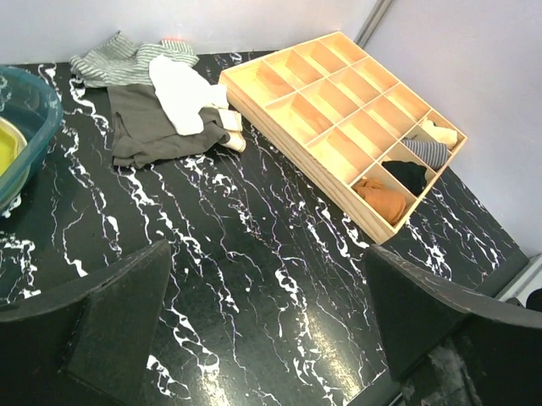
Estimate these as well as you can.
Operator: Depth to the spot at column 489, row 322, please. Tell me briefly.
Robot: About 6.4 cm from the camera.
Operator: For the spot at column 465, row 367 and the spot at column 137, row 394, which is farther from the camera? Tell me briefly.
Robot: The spot at column 137, row 394, I'd say.
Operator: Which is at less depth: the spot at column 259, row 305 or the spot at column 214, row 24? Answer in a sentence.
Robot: The spot at column 259, row 305 is closest.
